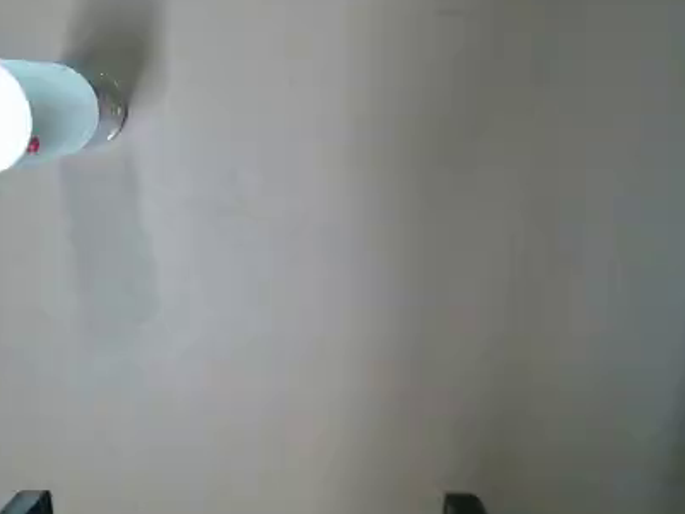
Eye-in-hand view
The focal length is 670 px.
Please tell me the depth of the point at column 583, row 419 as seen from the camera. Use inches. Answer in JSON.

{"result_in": 22.9}

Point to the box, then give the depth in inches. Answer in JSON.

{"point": null, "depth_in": null}

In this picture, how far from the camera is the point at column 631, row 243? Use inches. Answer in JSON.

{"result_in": 21.5}

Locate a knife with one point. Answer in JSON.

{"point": null}

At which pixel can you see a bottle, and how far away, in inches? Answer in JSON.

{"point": [21, 111], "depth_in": 12.9}

